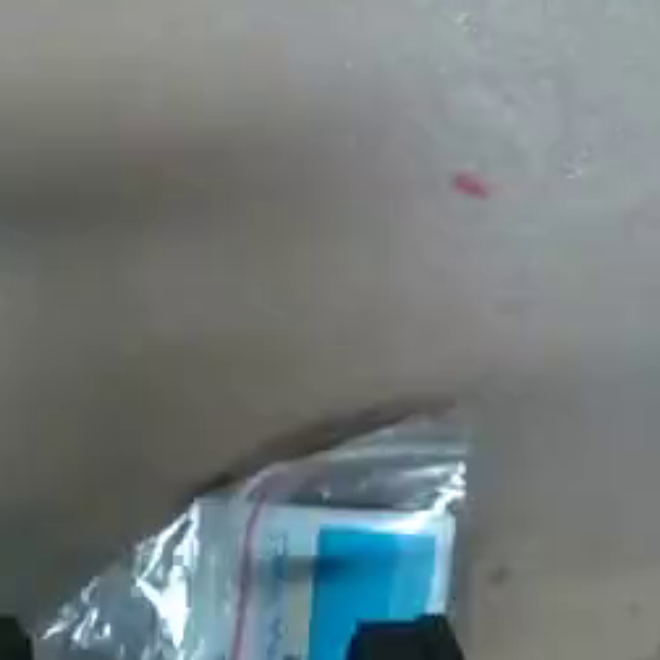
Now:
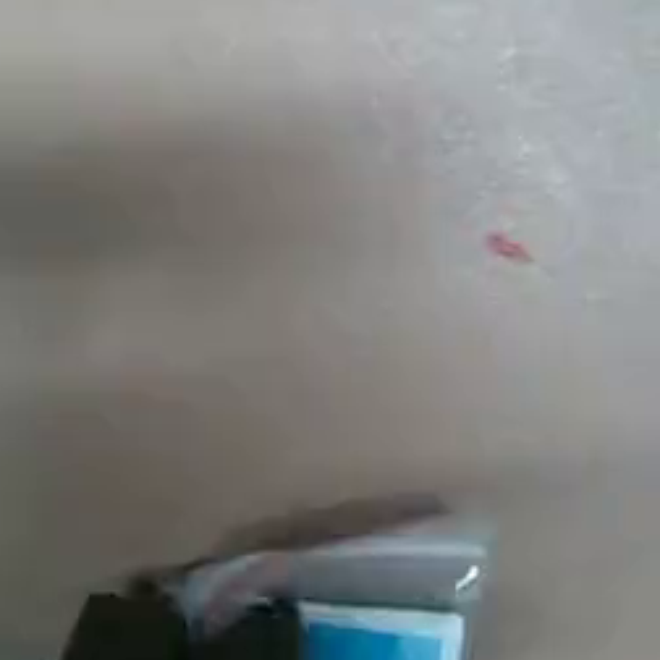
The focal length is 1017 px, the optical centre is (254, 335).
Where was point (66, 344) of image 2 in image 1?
[97, 289]
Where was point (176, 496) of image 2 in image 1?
[198, 416]
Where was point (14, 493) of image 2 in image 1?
[58, 420]
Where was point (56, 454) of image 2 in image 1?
[93, 384]
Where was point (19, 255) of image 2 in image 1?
[54, 214]
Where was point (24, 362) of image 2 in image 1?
[62, 306]
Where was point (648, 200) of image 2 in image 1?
[595, 141]
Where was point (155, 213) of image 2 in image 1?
[169, 172]
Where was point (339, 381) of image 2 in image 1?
[333, 310]
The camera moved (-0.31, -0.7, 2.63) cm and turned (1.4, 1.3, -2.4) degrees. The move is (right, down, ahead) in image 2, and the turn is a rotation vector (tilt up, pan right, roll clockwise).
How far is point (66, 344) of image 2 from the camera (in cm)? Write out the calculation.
Same point in image 1: (97, 289)
Lens distortion: small
Corrected for the turn = (97, 289) rotated by (-1.4, -1.3, 2.4) degrees = (75, 307)
Disparity in y = 307 - 344 = -37 px
Pixels from centre = 307 - 335 = -28 px
Depth = (focal length * move down - pixels from centre * move ahead) / disparity = (1017 * (-0.7) - (-28) * 2.63) / (-37) = (-711.9 - (-73.64)) / (-37) = -638.26 / (-37) = 17.3 cm
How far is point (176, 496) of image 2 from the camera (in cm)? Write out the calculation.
Same point in image 1: (198, 416)
Lens distortion: small
Corrected for the turn = (198, 416) rotated by (-1.4, -1.3, 2.4) degrees = (171, 438)
Disparity in y = 438 - 496 = -58 px
Pixels from centre = 438 - 335 = 103 px
Depth = (focal length * move down - pixels from centre * move ahead) / disparity = (1017 * (-0.7) - 103 * 2.63) / (-58) = (-711.9 - 270.89) / (-58) = -982.79 / (-58) = 16.9 cm
